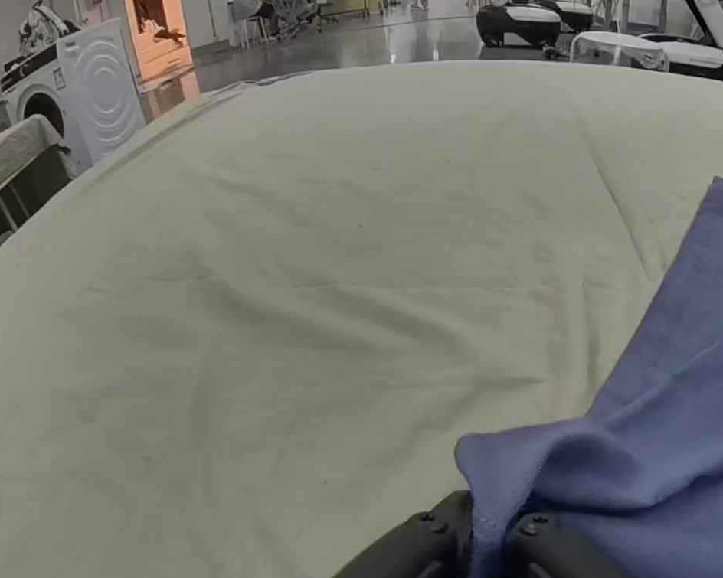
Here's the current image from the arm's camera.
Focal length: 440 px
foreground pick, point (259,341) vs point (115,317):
Point (259,341)
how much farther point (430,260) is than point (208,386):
4.8 cm
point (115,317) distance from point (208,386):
14.3 cm
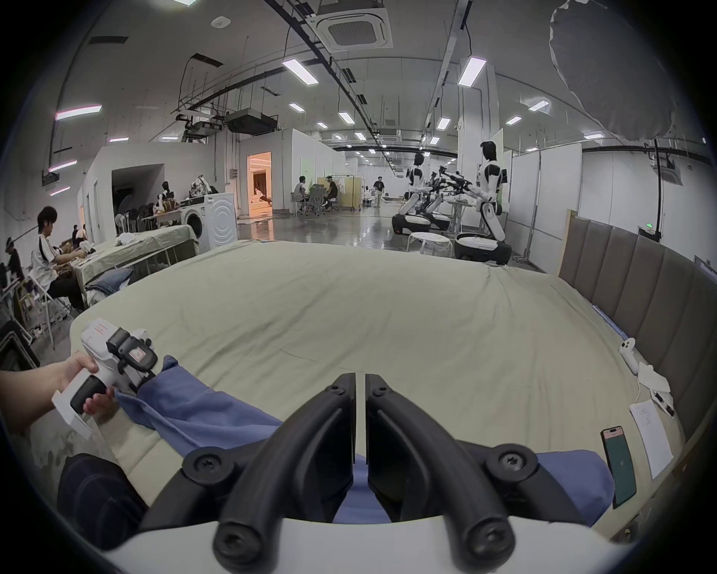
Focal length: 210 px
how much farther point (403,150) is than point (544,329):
622.8 cm
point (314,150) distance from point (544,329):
882.0 cm
